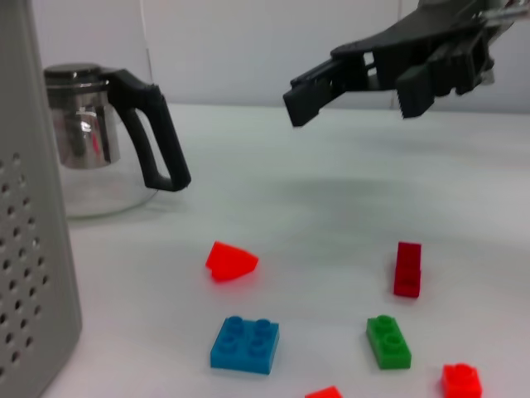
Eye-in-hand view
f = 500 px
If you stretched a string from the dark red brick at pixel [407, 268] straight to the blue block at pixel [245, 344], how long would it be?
About 12.6 cm
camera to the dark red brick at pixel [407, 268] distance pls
About 33.2 cm
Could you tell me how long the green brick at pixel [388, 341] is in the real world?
About 3.1 cm
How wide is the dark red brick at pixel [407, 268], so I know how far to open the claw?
About 1.6 cm
